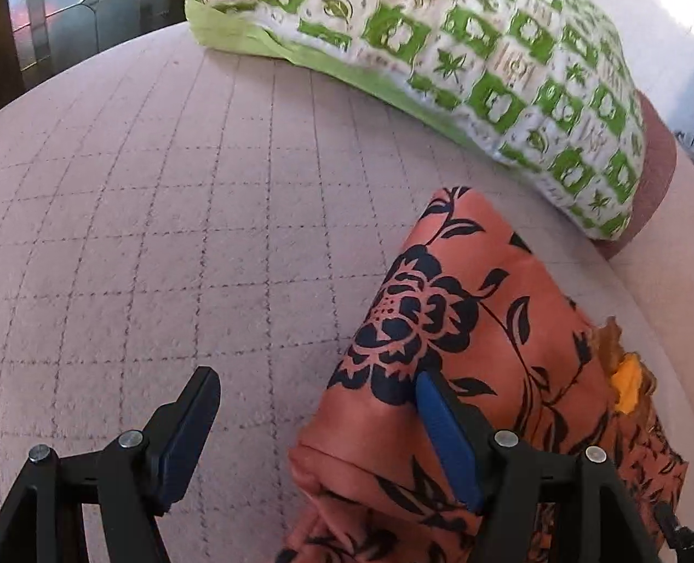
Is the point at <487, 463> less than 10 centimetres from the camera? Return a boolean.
true
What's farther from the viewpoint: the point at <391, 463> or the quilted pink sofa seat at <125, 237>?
the quilted pink sofa seat at <125, 237>
